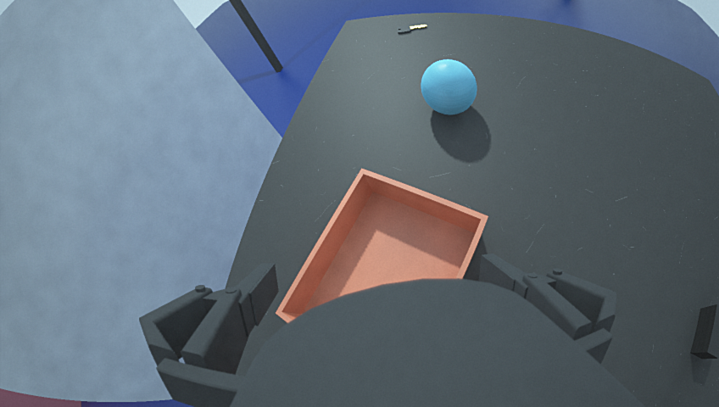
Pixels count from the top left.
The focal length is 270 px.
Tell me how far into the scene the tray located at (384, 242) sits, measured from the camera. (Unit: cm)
19.9

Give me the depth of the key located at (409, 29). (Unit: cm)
31.6

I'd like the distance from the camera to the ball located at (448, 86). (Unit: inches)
7.7

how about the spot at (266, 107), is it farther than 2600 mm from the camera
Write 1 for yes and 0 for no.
0

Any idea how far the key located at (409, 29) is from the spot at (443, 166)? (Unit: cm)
23.7

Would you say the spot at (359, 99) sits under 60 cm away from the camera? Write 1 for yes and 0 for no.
1

